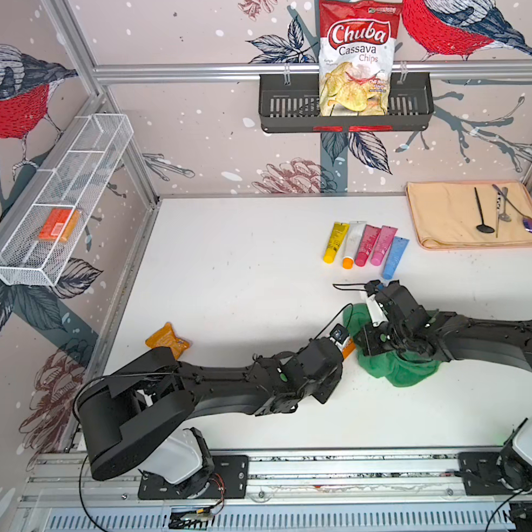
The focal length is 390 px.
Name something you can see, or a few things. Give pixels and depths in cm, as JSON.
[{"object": "dark pink toothpaste tube", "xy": [370, 233], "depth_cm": 112.4}, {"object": "yellow toothpaste tube", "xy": [339, 231], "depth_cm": 112.7}, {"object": "purple spoon", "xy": [530, 226], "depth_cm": 114.8}, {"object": "beige cloth mat", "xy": [447, 214], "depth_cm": 119.6}, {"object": "black ladle", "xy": [483, 228], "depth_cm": 113.5}, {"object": "white wire shelf basket", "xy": [95, 147], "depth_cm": 91.4}]
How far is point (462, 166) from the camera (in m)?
1.225
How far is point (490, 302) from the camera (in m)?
0.997
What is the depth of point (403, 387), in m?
0.858
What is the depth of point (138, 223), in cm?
123.3
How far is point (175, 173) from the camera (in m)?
1.221
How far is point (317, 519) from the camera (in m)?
0.711
